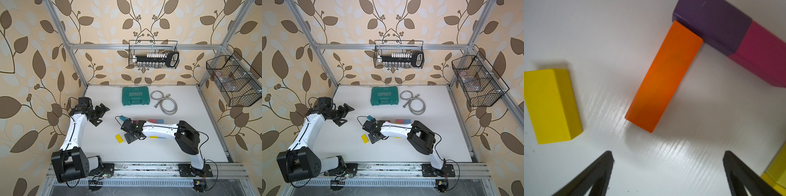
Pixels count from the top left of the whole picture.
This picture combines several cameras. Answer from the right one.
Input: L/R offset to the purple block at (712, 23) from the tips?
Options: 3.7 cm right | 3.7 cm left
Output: 3.7 cm right
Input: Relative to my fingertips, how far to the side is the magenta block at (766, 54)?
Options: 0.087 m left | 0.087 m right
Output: 0.087 m right
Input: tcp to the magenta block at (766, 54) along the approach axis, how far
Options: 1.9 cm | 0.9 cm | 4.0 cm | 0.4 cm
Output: 4.0 cm
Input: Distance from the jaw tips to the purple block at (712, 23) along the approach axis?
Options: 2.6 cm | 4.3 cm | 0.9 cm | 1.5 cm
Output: 4.3 cm
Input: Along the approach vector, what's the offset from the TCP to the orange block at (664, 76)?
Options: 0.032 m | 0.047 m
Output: 0.032 m
